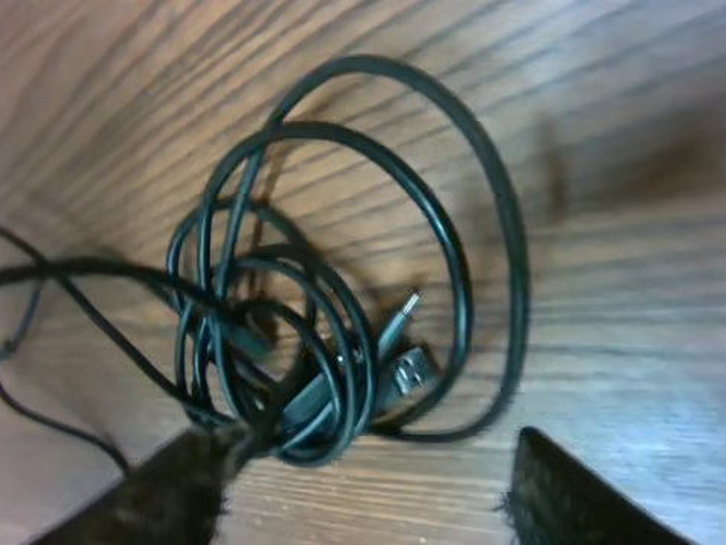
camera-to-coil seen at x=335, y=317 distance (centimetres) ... 16.5
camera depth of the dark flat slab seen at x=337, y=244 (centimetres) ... can't see any dark flat slab
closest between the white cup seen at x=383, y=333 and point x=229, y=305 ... not in the image
